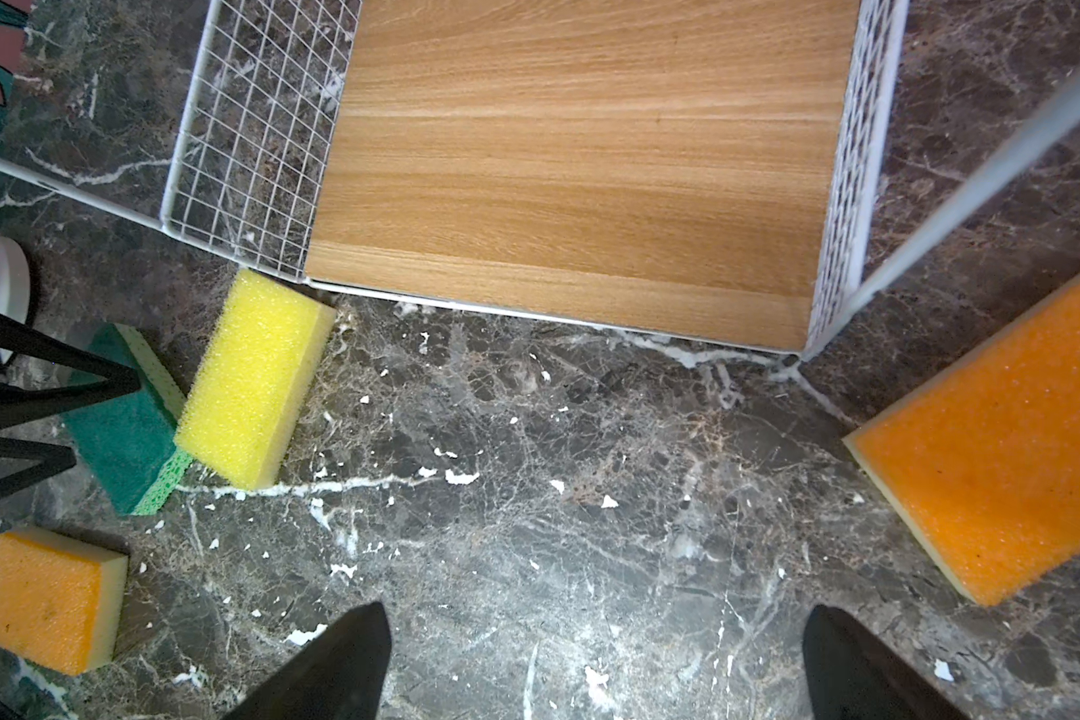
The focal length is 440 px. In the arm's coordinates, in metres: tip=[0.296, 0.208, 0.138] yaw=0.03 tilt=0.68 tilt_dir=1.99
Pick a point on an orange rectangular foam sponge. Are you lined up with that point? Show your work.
Orange rectangular foam sponge: at (82, 570)
Spot straight below the gripper: (665, 532)
Gap right in the image ≈ -0.392 m
Gap up in the image ≈ -0.033 m
Image right, in the arm's axes = (cos(yaw), sin(yaw)) = (cos(0.03), sin(0.03)) = (1.000, 0.030)
Image up, in the arm's axes = (-sin(yaw), cos(yaw)) = (-0.030, 1.000)
Move = gap right × image right + gap up × image up = -0.392 × (1.000, 0.030) + (-0.033) × (-0.030, 1.000) = (-0.391, -0.045) m
New position = tip + move = (0.296, 0.208) + (-0.391, -0.045) = (-0.095, 0.163) m
Length of the move = √((-0.391)² + (-0.045)²) = 0.394 m
Lined up (within 0.02 m)? 0.394 ≥ 0.02, so no
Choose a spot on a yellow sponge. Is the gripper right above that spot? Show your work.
Yellow sponge: at (258, 367)
Spot straight below the gripper: (665, 532)
Gap right in the image ≈ -0.244 m
Gap up in the image ≈ 0.086 m
Image right, in the arm's axes = (cos(yaw), sin(yaw)) = (cos(0.03), sin(0.03)) = (1.000, 0.030)
Image up, in the arm's axes = (-sin(yaw), cos(yaw)) = (-0.030, 1.000)
Move = gap right × image right + gap up × image up = -0.244 × (1.000, 0.030) + 0.086 × (-0.030, 1.000) = (-0.247, 0.079) m
New position = tip + move = (0.296, 0.208) + (-0.247, 0.079) = (0.049, 0.287) m
Length of the move = √((-0.247)² + 0.079²) = 0.259 m
Lined up (within 0.02 m)? 0.259 ≥ 0.02, so no
